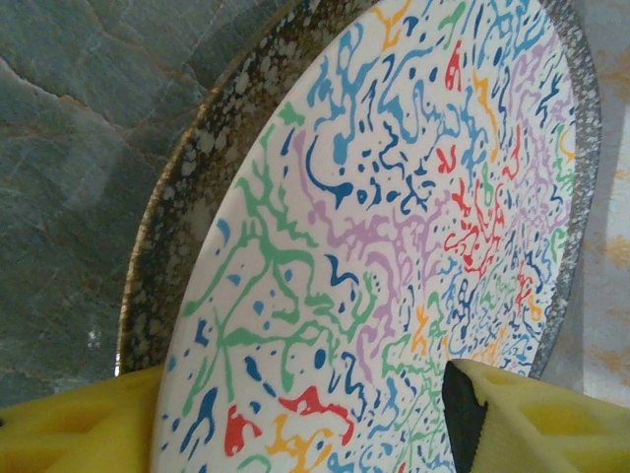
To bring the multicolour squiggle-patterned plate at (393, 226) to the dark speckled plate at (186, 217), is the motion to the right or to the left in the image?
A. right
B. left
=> B
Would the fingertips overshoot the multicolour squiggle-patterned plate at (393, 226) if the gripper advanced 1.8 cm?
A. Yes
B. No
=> B
